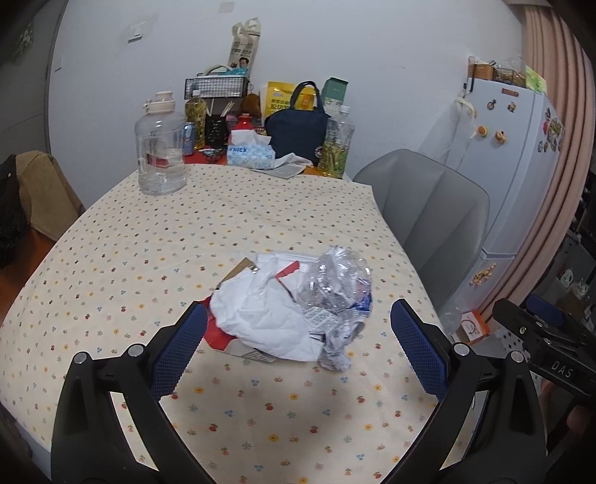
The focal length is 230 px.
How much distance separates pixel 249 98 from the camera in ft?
2.765

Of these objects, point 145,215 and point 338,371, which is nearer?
point 338,371

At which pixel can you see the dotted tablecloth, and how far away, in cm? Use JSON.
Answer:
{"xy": [149, 231], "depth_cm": 33.4}

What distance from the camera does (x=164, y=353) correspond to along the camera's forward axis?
6.5 centimetres

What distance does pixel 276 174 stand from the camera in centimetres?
62.6

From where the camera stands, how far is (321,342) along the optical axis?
0.186 m

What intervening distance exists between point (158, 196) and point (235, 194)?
7.05 inches

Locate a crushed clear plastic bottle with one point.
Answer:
[335, 279]

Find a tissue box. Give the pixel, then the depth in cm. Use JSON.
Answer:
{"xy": [250, 152], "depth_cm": 61.0}

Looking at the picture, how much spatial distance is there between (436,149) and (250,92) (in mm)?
1020

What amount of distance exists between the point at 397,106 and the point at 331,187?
746 millimetres

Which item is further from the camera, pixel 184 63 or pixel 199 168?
pixel 184 63

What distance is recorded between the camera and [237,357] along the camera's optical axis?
204 mm

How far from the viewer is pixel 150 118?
0.349 metres

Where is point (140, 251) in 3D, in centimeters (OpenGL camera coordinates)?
(-24.2, -2.0, -29.2)

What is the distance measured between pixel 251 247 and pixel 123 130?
1.151 metres

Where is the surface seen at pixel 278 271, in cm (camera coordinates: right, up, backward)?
(-2.3, -4.0, -27.0)

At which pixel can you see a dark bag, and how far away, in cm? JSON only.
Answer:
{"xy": [296, 134], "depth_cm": 69.1}

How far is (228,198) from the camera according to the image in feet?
1.541

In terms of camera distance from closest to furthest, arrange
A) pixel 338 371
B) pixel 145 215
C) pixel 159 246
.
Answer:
pixel 338 371 → pixel 159 246 → pixel 145 215

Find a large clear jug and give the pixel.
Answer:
(162,149)

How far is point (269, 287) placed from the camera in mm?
205
